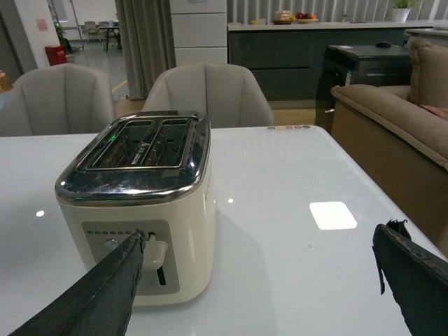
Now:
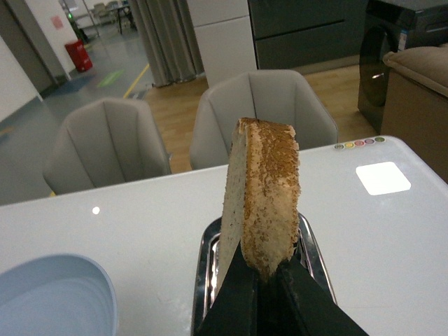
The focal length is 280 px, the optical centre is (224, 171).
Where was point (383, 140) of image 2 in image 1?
[309, 127]
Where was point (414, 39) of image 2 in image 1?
[357, 79]
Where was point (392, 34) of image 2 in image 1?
[341, 75]
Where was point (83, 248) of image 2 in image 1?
[7, 173]
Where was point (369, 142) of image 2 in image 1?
[298, 127]
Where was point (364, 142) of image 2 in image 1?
[293, 127]
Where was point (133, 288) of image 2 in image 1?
[47, 201]
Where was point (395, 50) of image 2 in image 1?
[341, 86]
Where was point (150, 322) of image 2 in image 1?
[55, 223]
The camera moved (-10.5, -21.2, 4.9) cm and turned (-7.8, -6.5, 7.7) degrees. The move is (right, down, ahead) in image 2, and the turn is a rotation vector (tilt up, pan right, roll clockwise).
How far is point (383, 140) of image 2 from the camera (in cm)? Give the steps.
Match in image 1: (309, 127)
Lens distortion: small
Without the rotation = (309, 127) rotated by (7.8, 6.5, -7.7) degrees = (339, 70)
Shift in y = 70 − 140 = -70 px
Pixels from centre = 70 − 171 = -101 px
Depth = (focal length × move down − pixels from centre × move ahead) ÷ shift = (280 × (-21.2) − (-101) × 4.9) ÷ (-70) = (-5936 − (-494.9)) ÷ (-70) = -5441.1 ÷ (-70) = 77.7 cm
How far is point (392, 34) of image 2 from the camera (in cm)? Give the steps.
Match in image 1: (341, 75)
Lens distortion: small
Without the rotation = (341, 75) rotated by (7.8, 6.5, -7.7) degrees = (371, 4)
Shift in y = 4 − 34 = -30 px
Pixels from centre = 4 − 171 = -167 px
Depth = (focal length × move down − pixels from centre × move ahead) ÷ shift = (280 × (-21.2) − (-167) × 4.9) ÷ (-30) = (-5936 − (-818.3)) ÷ (-30) = -5117.7 ÷ (-30) = 170.6 cm
